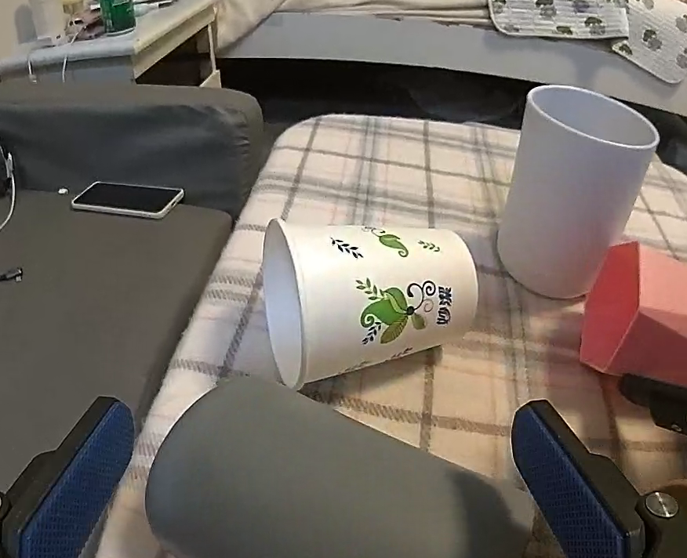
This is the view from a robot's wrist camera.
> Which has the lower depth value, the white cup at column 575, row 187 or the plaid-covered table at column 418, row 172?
Going with the white cup.
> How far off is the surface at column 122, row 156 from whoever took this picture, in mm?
About 635 millimeters.
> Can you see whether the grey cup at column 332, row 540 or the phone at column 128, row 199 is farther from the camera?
The phone is further away.
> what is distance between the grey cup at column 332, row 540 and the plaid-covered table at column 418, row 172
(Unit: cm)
That's roughly 28.5 centimeters.
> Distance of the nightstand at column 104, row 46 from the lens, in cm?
I'd say 73.6 centimeters.
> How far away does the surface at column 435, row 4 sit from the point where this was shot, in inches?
The depth is 43.2 inches.
